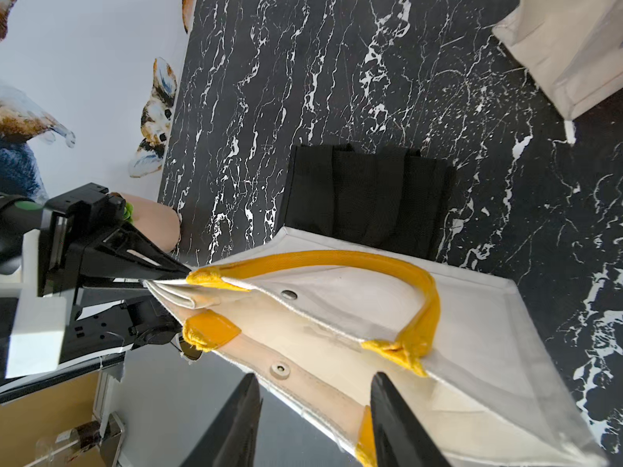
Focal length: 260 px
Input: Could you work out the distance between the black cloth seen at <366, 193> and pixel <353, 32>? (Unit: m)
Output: 0.256
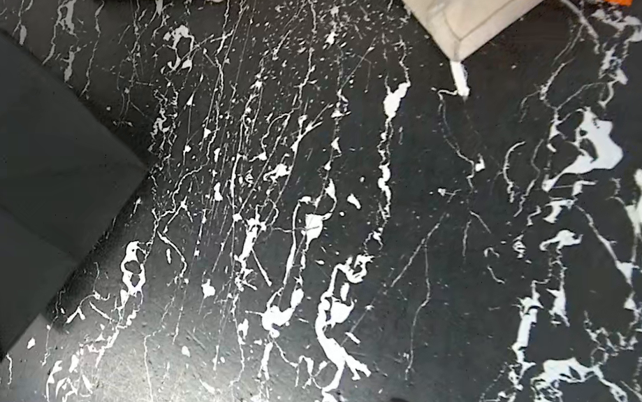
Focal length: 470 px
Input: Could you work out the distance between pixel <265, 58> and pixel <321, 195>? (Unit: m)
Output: 0.119
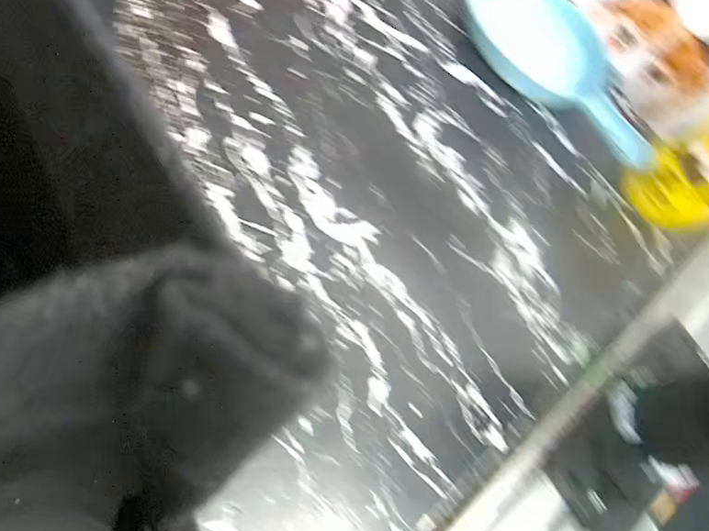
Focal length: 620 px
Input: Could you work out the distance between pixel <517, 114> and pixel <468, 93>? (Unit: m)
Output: 0.052
